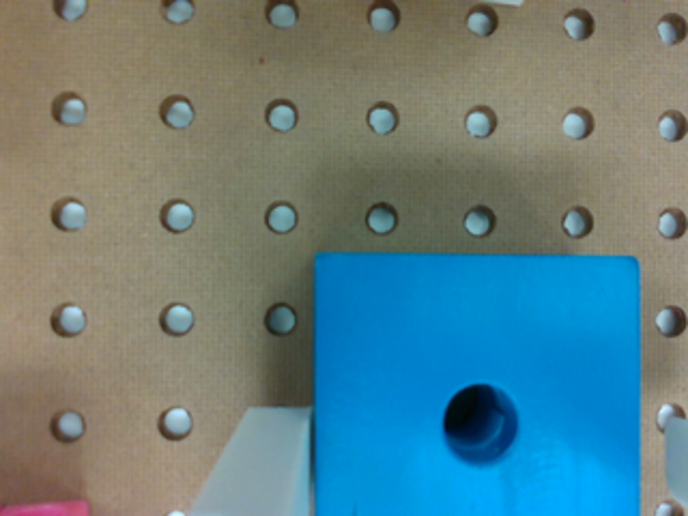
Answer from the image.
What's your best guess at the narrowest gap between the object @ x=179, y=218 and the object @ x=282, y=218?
19 millimeters
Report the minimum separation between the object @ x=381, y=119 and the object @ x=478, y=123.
19 millimeters
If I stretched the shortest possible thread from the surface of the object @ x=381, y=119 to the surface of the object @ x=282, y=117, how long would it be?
19 millimeters
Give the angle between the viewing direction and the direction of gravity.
5°
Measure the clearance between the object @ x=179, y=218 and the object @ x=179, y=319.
19 millimeters
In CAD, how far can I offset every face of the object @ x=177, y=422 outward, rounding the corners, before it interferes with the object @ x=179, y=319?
18 millimeters
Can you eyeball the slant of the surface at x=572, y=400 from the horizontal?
8°
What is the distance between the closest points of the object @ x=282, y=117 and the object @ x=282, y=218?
19 millimeters
